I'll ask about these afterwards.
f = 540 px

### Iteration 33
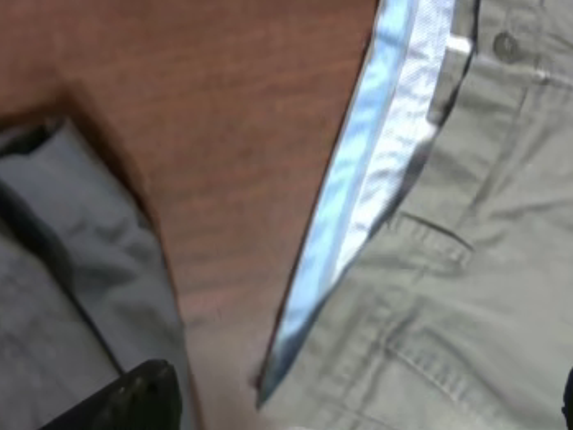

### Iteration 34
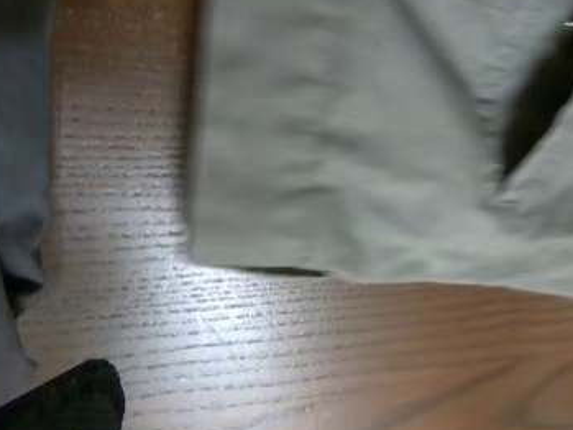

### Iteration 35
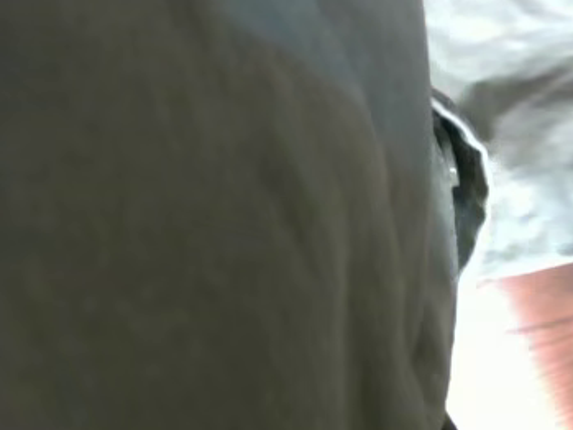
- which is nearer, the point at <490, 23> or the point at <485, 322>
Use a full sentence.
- Of the point at <490, 23> and the point at <485, 322>, the shallower in depth is the point at <490, 23>.
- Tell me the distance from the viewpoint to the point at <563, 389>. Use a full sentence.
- The camera sees the point at <563, 389> at a depth of 0.377 metres.
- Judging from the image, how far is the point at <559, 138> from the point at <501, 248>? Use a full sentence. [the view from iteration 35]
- The estimated distance from the point at <501, 248> to the point at <559, 138> is 0.080 metres.
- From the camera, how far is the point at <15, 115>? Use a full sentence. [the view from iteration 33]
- The depth of the point at <15, 115> is 0.273 metres.
